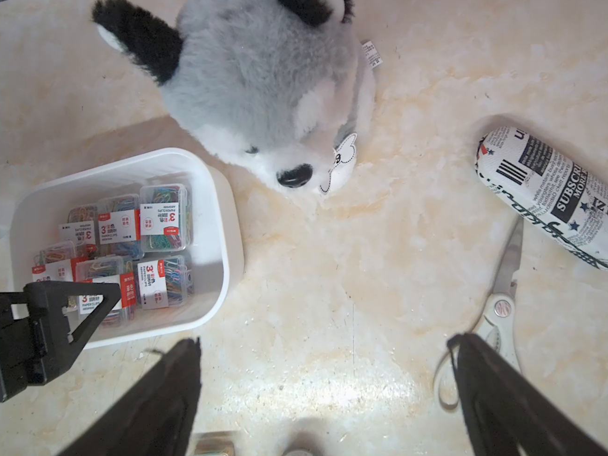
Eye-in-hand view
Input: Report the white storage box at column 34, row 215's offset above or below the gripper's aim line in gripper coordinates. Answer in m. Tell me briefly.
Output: Move the gripper 0.097 m down.
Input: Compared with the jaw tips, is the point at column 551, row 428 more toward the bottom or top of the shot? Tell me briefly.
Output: The point at column 551, row 428 is closer to the bottom edge than the jaw tips.
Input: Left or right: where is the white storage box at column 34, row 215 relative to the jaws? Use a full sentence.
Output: For alignment with the white storage box at column 34, row 215, the direction of travel is left.
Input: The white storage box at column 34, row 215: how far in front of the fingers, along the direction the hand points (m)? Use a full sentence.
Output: Along the tool axis, the white storage box at column 34, row 215 sits beyond the tool tip by 0.233 m.
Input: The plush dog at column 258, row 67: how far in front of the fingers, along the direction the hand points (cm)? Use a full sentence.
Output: Depth-wise, along the approach, the plush dog at column 258, row 67 lies in front of the fingers by 8.7 cm.
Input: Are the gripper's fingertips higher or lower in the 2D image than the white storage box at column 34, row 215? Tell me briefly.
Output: The gripper's fingertips are lower in the 2D image.
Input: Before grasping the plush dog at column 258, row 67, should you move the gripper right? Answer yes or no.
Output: no
